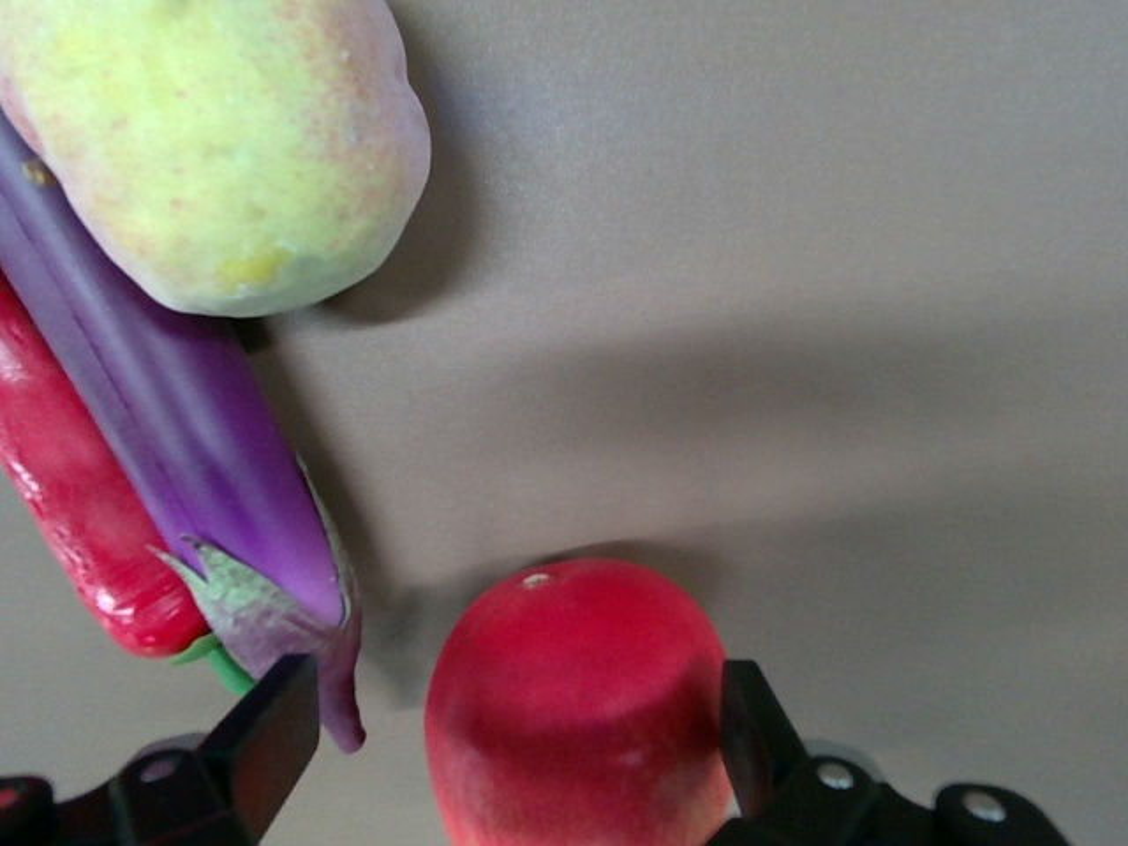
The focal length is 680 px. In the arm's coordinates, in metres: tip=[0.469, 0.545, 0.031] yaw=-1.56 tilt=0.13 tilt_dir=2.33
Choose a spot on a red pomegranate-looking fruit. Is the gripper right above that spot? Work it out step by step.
Red pomegranate-looking fruit: pixel (573, 697)
Going straight down, the gripper lands at: (523, 673)
Error right in the picture ≈ 0.014 m
Error up in the picture ≈ 0.009 m (measured parallel to the ground, though from here the point appears below the landing spot)
Picture right, in the arm's axes = (cos(yaw), sin(yaw)) = (cos(-1.56), sin(-1.56)) = (0.011, -1.000)
Picture up, in the arm's axes = (-sin(yaw), cos(yaw)) = (1.000, 0.011)
Move = error right * picture right + error up * picture up = 0.014 * (0.011, -1.000) + 0.009 * (1.000, 0.011) = (0.009, -0.014) m
Goal = tip + move = (0.469, 0.545) + (0.009, -0.014) = (0.478, 0.531) m
Distance to move = sqrt(0.009^2 + (-0.014)^2) = 0.017 m
Lined up (within 0.02 m)? 0.017 < 0.02, so yes
